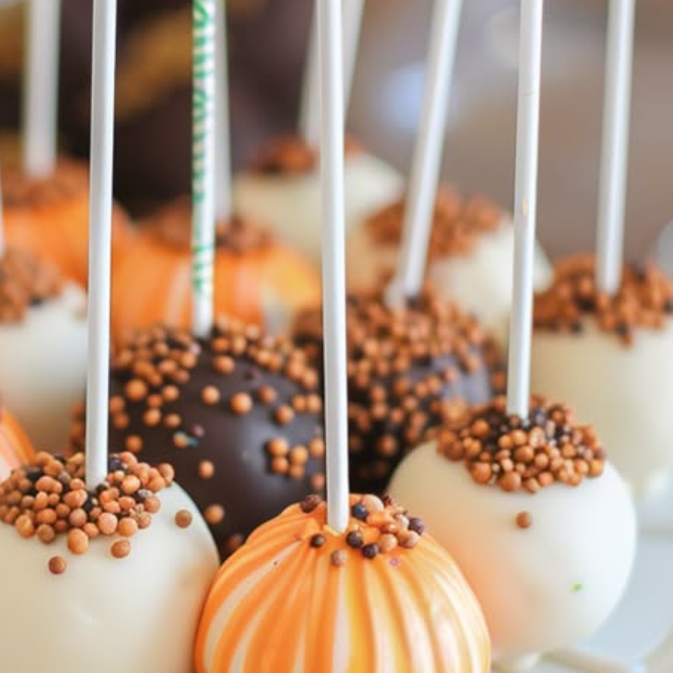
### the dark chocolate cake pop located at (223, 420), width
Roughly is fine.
4 cm

